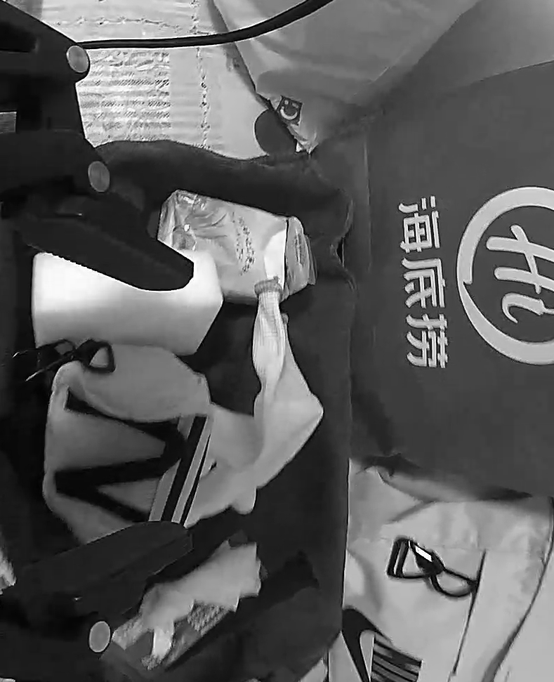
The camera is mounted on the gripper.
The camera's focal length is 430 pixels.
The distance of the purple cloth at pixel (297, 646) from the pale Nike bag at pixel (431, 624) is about 10.1 cm.
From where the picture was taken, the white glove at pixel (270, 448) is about 20.0 cm away.
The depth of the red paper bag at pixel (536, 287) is 17.5 cm.
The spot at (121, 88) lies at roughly 21.6 cm from the camera.
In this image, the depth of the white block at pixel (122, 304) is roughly 16.7 cm.
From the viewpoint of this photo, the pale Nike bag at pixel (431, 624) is 24.1 cm away.
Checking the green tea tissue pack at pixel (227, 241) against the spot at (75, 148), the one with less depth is the spot at (75, 148).
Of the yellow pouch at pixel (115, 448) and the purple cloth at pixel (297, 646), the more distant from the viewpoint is the purple cloth.
